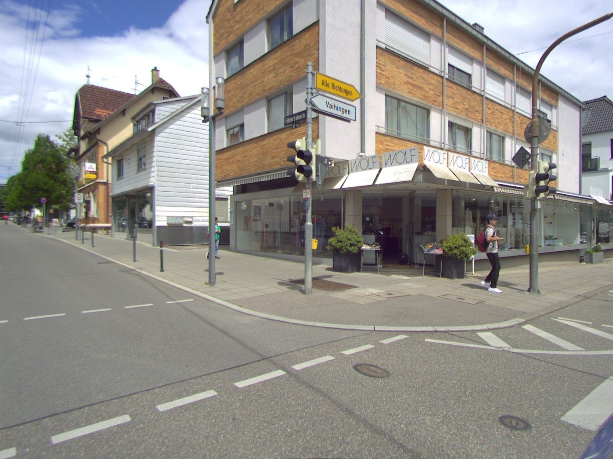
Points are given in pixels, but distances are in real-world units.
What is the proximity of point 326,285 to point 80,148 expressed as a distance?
1492 inches

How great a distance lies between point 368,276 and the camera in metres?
10.2

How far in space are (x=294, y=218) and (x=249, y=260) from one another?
629 centimetres

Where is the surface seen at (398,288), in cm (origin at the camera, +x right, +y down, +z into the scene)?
(209, 128, 854)

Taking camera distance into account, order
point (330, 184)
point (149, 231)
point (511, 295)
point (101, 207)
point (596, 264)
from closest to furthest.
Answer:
1. point (511, 295)
2. point (330, 184)
3. point (596, 264)
4. point (149, 231)
5. point (101, 207)

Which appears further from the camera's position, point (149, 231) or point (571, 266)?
point (149, 231)

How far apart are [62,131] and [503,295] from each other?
48271 millimetres

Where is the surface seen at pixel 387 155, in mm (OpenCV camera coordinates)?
(2233, -1960, 10372)

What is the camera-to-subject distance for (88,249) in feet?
60.3

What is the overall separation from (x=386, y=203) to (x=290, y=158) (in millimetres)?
14374

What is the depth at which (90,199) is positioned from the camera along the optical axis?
34498 mm

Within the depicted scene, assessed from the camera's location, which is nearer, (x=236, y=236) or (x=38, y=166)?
(x=236, y=236)

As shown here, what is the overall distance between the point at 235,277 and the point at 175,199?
479 inches

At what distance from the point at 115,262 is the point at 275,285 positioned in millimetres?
7856

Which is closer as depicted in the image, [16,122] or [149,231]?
[149,231]

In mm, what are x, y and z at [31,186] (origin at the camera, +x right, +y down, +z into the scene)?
(-24157, -3698, 34414)

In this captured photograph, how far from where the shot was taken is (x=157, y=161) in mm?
20158

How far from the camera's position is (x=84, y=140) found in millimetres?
35975

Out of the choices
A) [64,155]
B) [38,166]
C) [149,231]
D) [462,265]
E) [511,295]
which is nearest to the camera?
[511,295]

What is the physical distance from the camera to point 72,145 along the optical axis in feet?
142

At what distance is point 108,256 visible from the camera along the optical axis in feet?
50.7

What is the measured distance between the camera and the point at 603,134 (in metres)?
30.3

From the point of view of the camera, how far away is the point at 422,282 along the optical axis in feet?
31.5
